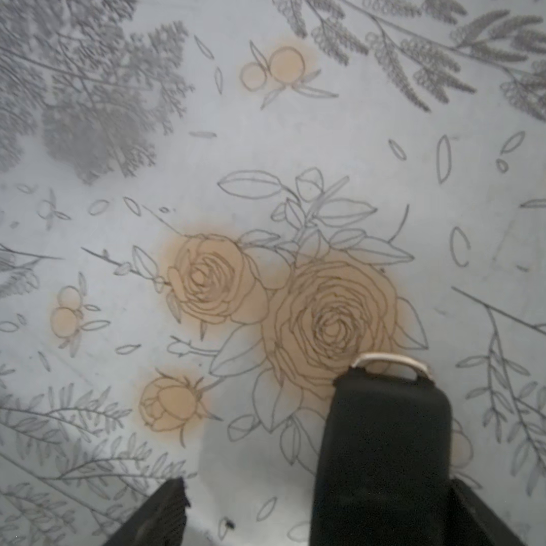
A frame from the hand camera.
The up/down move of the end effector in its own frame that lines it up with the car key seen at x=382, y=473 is 0.8 in up.
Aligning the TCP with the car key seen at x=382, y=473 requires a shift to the right.
